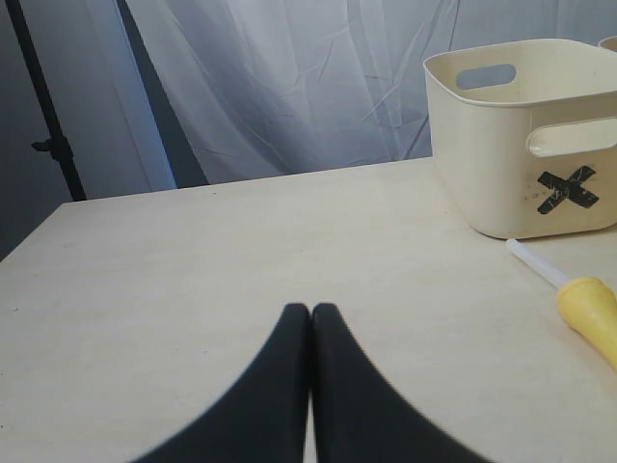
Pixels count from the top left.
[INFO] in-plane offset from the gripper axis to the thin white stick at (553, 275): 21 centimeters right, then 13 centimeters down
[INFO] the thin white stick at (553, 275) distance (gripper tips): 36 centimeters
